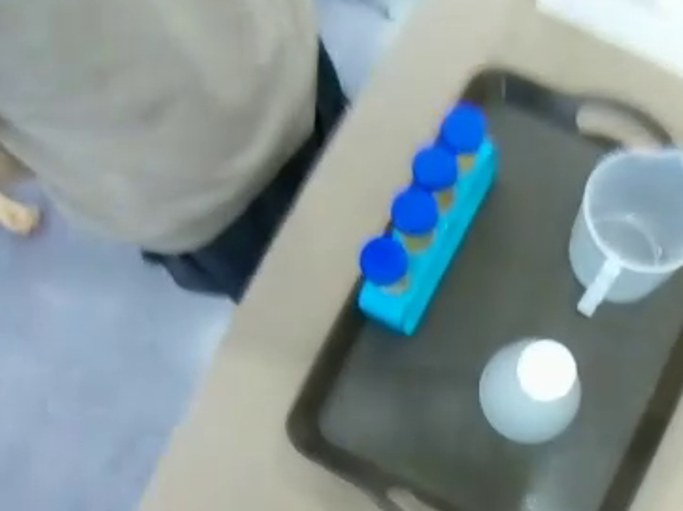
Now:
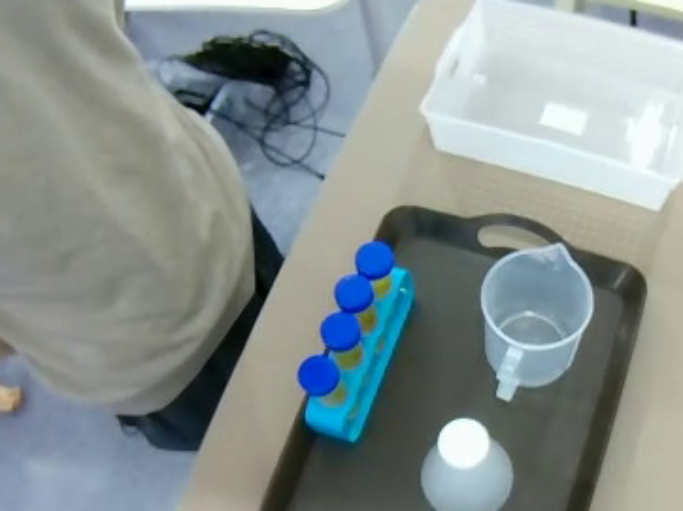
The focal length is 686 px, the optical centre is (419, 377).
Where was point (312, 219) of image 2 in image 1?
[387, 61]
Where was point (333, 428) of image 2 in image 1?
[388, 318]
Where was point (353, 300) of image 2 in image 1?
[433, 176]
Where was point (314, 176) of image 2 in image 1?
[376, 12]
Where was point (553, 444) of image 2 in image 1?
[629, 368]
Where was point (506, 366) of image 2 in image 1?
[600, 281]
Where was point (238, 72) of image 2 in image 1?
out of view
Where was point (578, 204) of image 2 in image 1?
out of view
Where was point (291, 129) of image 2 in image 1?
out of view
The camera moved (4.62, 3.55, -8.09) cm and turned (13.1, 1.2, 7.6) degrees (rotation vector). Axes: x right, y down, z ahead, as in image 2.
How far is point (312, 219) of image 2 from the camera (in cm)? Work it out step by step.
Match in image 1: (387, 61)
Lens distortion: too large to triangulate
Estimated depth ≈ 75.9 cm
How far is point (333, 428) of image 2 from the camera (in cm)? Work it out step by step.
Match in image 1: (388, 318)
Lens distortion: small
Without the rotation = (388, 318) rotated by (-13.1, -1.2, -7.6) degrees = (376, 481)
Parallax in y = 481 - 428 = 53 px
Pixels from centre = 481 - 377 = 104 px
Depth = (focal length * move down - pixels from centre * move ahead) / parallax = (686 * 3.55 - 104 * (-8.09)) / 53 = (2435.3 - (-841.36)) / 53 = 3276.66 / 53 = 61.8 cm
